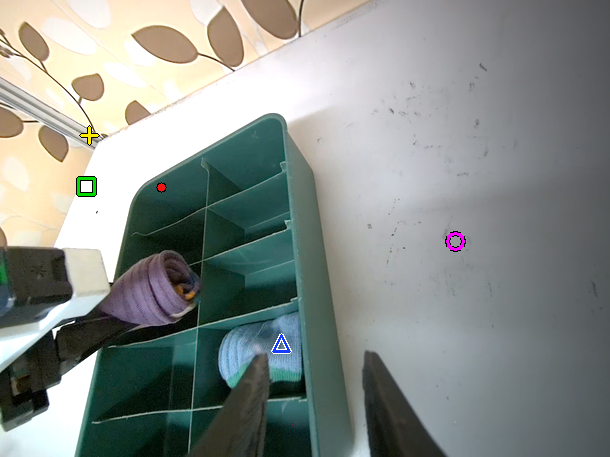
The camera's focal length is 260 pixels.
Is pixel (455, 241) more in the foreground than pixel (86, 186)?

Yep.

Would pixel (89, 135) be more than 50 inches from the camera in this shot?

Nope.

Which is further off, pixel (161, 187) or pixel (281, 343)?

Pixel (161, 187).

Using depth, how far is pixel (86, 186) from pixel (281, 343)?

Roughly 28.0 inches.

